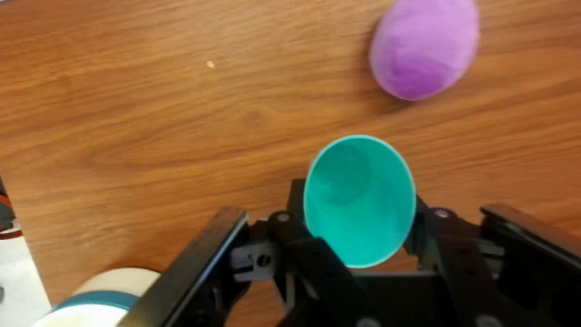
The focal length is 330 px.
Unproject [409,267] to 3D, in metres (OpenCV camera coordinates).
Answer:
(0.035, 0.030, 0.098)

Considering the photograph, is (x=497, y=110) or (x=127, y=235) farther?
(x=127, y=235)

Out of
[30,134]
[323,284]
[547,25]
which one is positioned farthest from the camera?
[30,134]

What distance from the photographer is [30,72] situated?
25.6cm

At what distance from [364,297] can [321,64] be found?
0.667 feet

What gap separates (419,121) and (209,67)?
16.6 centimetres

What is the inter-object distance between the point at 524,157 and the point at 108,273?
0.349 metres

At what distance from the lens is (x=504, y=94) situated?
9.90 inches

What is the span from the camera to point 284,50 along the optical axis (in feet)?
0.815

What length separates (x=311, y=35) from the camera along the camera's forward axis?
0.246 metres

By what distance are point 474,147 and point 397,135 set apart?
0.201 feet

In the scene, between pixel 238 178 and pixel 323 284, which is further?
pixel 238 178

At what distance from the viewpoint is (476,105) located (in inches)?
9.98

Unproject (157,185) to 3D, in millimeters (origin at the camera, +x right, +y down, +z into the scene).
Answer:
(-110, 17, 274)

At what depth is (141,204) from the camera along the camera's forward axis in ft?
0.912

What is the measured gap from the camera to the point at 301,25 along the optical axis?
0.244 metres

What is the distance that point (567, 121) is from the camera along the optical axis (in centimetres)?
25.5
